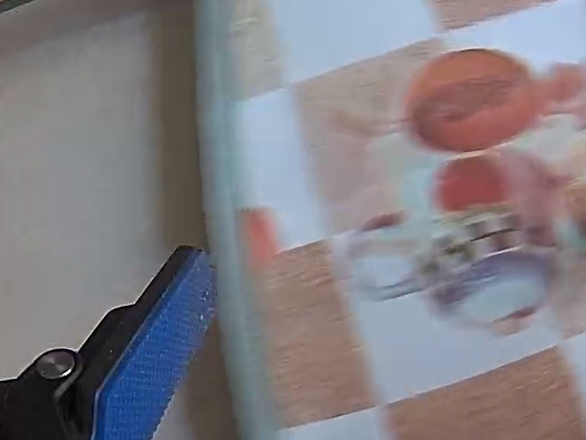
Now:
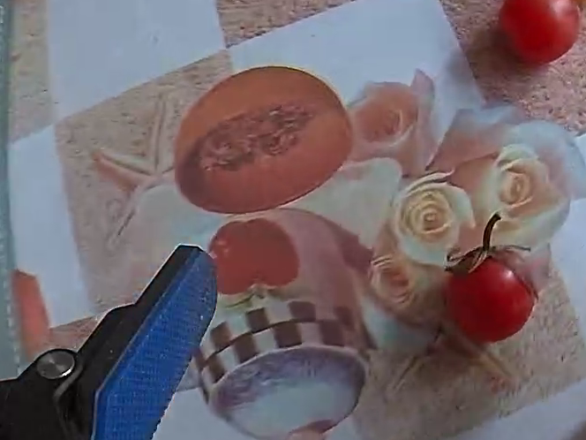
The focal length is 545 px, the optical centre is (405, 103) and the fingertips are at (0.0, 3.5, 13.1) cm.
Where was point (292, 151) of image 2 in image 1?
[500, 108]
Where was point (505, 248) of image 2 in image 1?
out of view
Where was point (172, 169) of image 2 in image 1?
[405, 120]
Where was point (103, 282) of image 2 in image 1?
[341, 210]
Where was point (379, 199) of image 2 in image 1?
[564, 142]
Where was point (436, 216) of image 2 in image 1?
out of view
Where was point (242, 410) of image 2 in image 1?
[464, 303]
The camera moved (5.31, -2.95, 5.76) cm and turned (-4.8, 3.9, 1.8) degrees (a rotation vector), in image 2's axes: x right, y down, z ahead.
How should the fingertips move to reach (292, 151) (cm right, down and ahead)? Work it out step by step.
Match in image 1: (500, 108)
Lens distortion: small
Without the rotation = (500, 108) rotated by (4.8, -3.9, -1.8) degrees = (462, 60)
Shift in x = 462 - 292 = 170 px
Pixels from centre = 462 - 405 = 57 px
Depth = (focal length * move right - pixels from centre * move ahead) / shift = (545 * 5.31 - 57 * 5.76) / 170 = (2893.95 - 328.32) / 170 = 2565.63 / 170 = 15.1 cm
Right of the camera = (x - centre x) * depth / focal length = (292 - 405) * 15.1 / 545 = -3.1 cm
Down from the camera = (y - centre y) * depth / focal length = (151 - 103) * 15.1 / 545 = 1.3 cm
From the fingertips = (right, down, depth) - fingertips = (-3.1, 1.3, 15.1) - (0.0, 3.5, 13.1) = (-3.1, -2.2, 2.0) cm
Between the fingers? no
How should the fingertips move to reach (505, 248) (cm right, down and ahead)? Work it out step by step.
Match in image 1: out of view, so can't triangulate
Depth ≈ 14.0 cm
Right of the camera = (x - centre x) * depth / focal length = (505 - 405) * 14.0 / 545 = 2.6 cm
Down from the camera = (y - centre y) * depth / focal length = (248 - 103) * 14.0 / 545 = 3.7 cm
From the fingertips = (right, down, depth) - fingertips = (2.6, 3.7, 14.0) - (0.0, 3.5, 13.1) = (2.6, 0.2, 0.9) cm
Between the fingers? maybe
